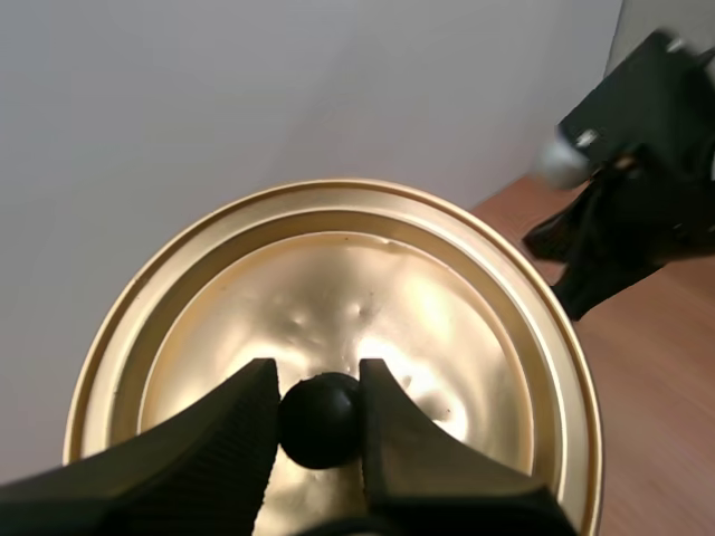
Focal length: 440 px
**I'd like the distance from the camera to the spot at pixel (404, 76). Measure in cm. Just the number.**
44.0

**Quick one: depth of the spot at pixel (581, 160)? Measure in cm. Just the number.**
23.5

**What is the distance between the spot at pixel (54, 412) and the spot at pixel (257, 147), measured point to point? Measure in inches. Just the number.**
13.1

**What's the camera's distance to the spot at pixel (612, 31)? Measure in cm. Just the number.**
61.0

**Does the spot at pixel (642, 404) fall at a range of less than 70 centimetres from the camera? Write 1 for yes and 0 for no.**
1

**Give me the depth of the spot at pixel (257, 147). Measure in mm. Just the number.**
389

